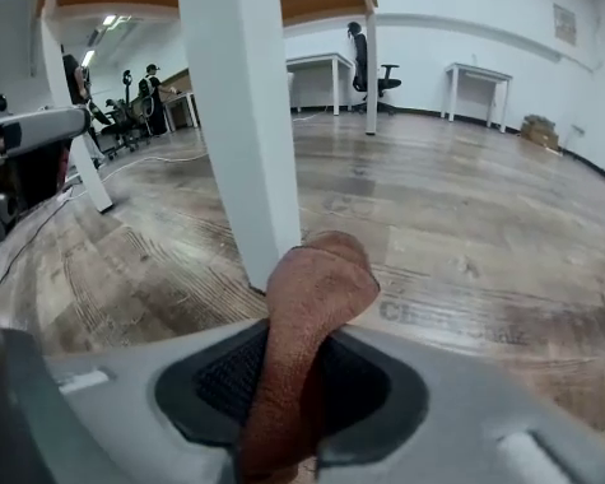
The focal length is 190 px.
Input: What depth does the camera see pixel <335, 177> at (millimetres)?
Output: 499 millimetres
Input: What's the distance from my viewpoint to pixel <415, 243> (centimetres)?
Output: 28.0 centimetres
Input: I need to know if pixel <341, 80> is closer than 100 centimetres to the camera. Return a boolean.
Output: False
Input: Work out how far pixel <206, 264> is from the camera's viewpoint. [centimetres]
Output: 27.8 centimetres
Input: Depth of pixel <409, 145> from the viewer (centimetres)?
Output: 76.6 centimetres
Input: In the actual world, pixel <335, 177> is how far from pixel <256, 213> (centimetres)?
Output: 40.5 centimetres
